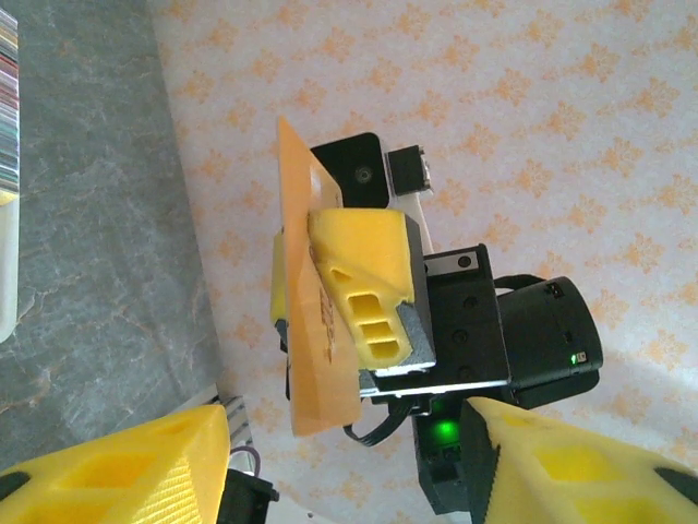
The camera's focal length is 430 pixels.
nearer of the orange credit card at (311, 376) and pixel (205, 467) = pixel (205, 467)
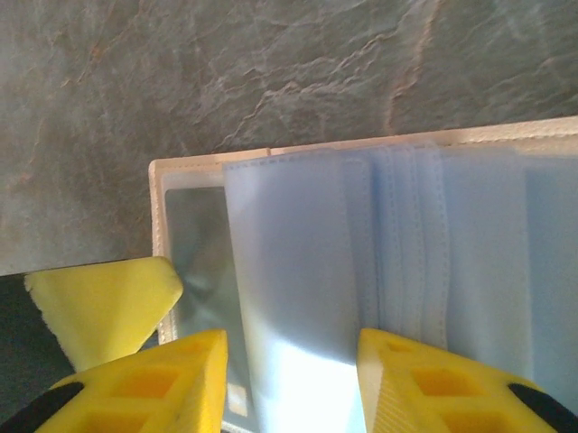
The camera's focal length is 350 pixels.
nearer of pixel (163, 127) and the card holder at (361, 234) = card holder at (361, 234)
